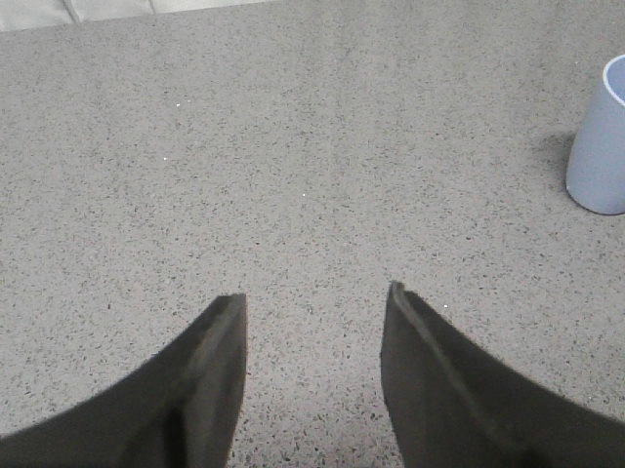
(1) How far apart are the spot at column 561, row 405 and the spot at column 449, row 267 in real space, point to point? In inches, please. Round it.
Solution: 12
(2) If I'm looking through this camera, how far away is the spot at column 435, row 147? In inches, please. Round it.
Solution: 17
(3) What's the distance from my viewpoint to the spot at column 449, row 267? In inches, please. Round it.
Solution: 14
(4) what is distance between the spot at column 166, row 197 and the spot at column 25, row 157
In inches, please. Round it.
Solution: 6
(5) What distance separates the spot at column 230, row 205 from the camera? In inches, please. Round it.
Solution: 16
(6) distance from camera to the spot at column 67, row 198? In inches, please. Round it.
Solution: 16
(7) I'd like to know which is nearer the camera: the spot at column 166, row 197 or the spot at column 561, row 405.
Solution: spot at column 561, row 405
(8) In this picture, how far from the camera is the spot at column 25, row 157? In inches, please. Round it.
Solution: 18
